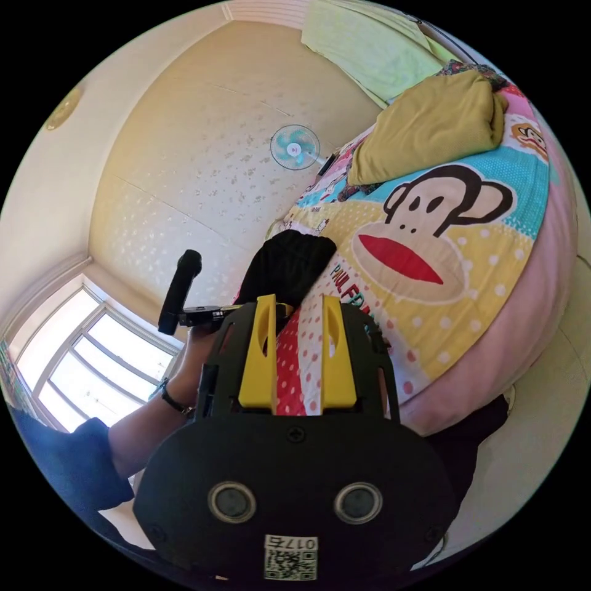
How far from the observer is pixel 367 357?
0.074 m

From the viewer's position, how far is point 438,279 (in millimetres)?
110

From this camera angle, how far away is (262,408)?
58 mm

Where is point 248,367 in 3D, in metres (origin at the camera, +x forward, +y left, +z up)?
(0.071, 0.021, -0.029)

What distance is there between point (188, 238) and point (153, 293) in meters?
1.016

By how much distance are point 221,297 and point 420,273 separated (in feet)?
6.810

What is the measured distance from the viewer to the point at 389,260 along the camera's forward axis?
0.575ft

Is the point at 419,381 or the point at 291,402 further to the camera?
the point at 291,402

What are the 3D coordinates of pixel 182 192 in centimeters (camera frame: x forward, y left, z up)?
(129.7, 112.4, 107.6)

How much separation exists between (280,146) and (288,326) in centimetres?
145.5

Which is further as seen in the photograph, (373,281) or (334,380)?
(373,281)

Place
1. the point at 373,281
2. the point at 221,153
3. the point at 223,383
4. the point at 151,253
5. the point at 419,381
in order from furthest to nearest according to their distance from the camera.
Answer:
the point at 151,253 > the point at 221,153 > the point at 373,281 > the point at 419,381 > the point at 223,383

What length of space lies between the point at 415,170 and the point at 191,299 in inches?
91.33

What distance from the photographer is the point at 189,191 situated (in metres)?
1.304

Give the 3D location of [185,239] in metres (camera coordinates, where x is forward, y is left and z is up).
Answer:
(1.565, 1.177, 0.653)

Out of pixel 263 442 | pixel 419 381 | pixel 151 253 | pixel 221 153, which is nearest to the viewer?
pixel 263 442

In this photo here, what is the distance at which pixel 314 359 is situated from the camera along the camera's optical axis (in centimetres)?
19.0

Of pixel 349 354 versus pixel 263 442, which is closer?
pixel 263 442

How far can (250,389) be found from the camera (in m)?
0.063

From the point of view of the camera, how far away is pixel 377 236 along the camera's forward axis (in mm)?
217

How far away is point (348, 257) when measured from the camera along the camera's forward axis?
0.859 feet

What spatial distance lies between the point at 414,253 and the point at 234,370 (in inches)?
7.05

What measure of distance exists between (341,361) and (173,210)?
6.786 ft
